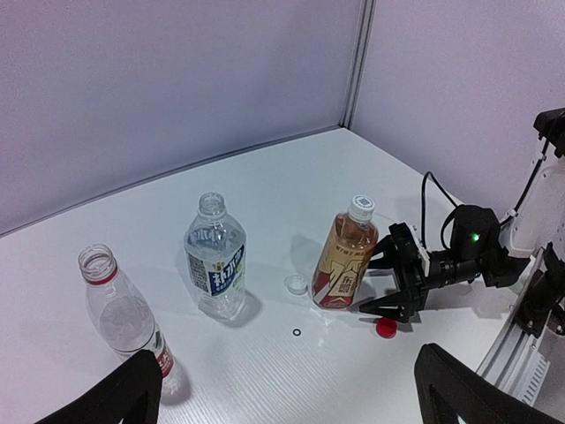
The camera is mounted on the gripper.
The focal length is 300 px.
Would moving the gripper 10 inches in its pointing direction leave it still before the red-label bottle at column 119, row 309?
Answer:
No.
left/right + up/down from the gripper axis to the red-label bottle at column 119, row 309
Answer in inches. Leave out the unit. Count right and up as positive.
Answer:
-5.4, -3.6
